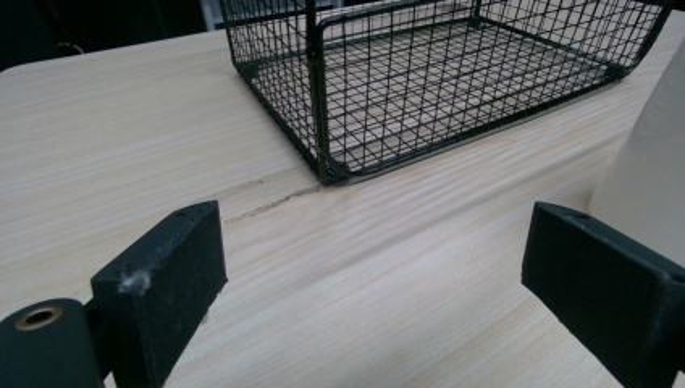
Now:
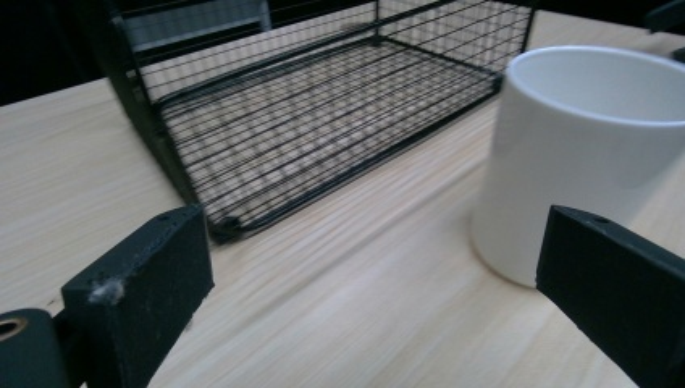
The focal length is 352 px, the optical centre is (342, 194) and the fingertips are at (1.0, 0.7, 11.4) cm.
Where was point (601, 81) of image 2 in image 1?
out of view
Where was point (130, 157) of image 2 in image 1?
[236, 101]
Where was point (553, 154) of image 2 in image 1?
out of view
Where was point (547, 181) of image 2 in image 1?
out of view
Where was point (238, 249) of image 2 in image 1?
[344, 192]
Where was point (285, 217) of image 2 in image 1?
[391, 170]
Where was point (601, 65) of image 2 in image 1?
out of view
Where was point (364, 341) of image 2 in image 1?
[477, 293]
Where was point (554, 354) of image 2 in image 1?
out of view
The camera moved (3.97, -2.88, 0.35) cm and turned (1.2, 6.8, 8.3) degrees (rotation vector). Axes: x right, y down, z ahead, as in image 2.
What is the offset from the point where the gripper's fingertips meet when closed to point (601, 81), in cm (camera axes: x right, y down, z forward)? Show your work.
Match in image 1: out of view, so can't triangulate
Depth by eye ~ 16.2 cm
Right of the camera ~ 12.1 cm
Down from the camera ~ -5.3 cm
From the fingertips = (right, down, depth) - fingertips = (12.1, -5.3, 16.2) - (1.0, 0.7, 11.4) = (11.1, -6.0, 4.8) cm
If I closed now, would that point be between the fingertips? no
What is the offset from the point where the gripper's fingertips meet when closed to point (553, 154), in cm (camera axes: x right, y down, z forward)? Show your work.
Match in image 1: out of view, so can't triangulate
Depth by eye ~ 12.9 cm
Right of the camera = (x - centre x) * depth / focal length = (553 - 342) * 12.9 / 352 = 7.7 cm
Down from the camera = (y - centre y) * depth / focal length = (154 - 194) * 12.9 / 352 = -1.5 cm
From the fingertips = (right, down, depth) - fingertips = (7.7, -1.5, 12.9) - (1.0, 0.7, 11.4) = (6.7, -2.2, 1.5) cm
If I closed now, would that point be between the fingertips? no
